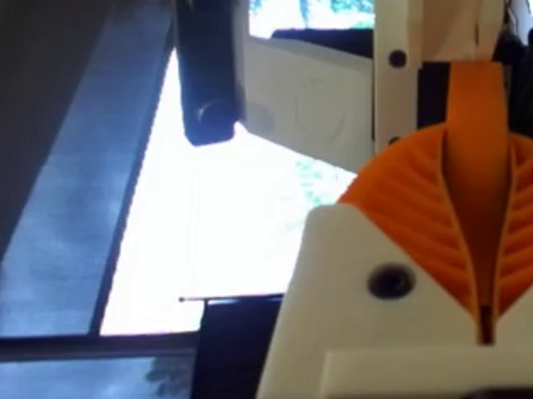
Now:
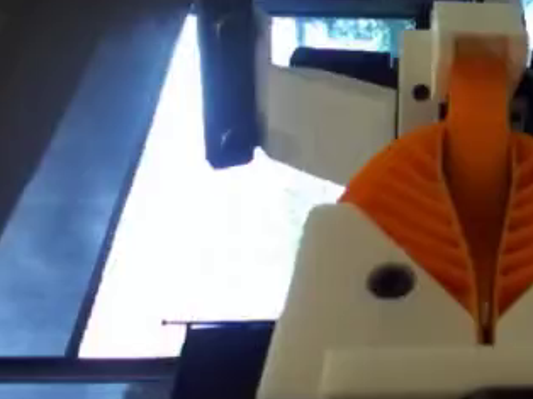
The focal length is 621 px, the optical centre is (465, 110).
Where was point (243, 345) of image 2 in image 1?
[261, 318]
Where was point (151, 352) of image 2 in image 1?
[172, 327]
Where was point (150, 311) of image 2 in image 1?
[167, 290]
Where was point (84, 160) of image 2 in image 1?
[94, 143]
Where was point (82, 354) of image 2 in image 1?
[104, 331]
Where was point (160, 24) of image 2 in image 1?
[161, 7]
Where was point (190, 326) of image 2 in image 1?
[208, 302]
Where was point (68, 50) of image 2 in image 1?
[71, 34]
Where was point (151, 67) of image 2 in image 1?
[155, 48]
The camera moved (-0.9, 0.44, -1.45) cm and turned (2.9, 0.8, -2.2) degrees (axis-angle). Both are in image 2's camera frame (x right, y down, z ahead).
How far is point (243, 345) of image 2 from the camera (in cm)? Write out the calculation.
Same point in image 1: (261, 318)
Lens distortion: small
With the camera's turn undone = (261, 318) rotated by (-2.9, -0.8, 2.2) degrees = (239, 346)
Shift in x = 239 - 243 = -4 px, too small to triangulate
Estimated depth ≈ 185.5 cm
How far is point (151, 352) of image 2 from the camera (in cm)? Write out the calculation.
Same point in image 1: (172, 327)
Lens distortion: small
With the camera's turn undone = (172, 327) rotated by (-2.9, -0.8, 2.2) degrees = (147, 353)
Shift in x = 147 - 151 = -4 px, too small to triangulate
Estimated depth ≈ 235.7 cm
